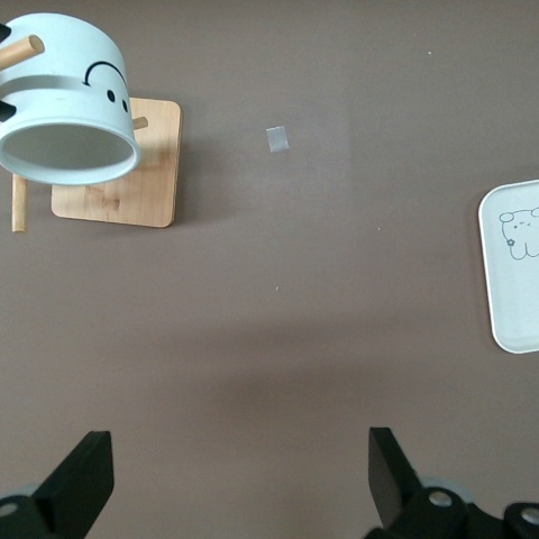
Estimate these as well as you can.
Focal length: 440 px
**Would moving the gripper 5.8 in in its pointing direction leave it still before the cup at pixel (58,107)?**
No.

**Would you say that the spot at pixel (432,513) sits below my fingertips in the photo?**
Yes.

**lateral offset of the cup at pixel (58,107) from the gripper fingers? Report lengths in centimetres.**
11 cm to the left.

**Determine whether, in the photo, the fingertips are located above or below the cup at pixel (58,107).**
Below.

